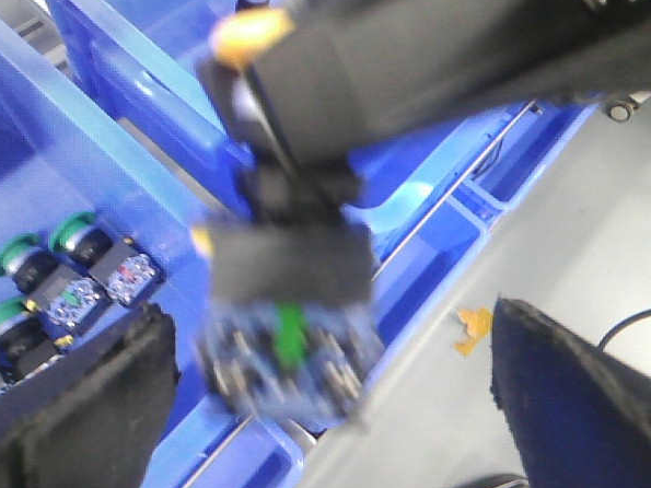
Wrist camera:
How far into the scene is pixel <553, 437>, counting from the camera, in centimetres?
Looks like 9.2 cm.
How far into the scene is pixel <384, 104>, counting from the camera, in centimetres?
Looks like 12.2 cm.
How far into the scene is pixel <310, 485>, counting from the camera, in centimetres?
Looks like 108.4 cm.
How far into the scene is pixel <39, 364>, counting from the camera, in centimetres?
Looks like 35.9 cm.
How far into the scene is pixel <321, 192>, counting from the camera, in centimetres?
Looks like 16.5 cm.
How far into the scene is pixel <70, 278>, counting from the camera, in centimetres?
Looks like 37.8 cm.
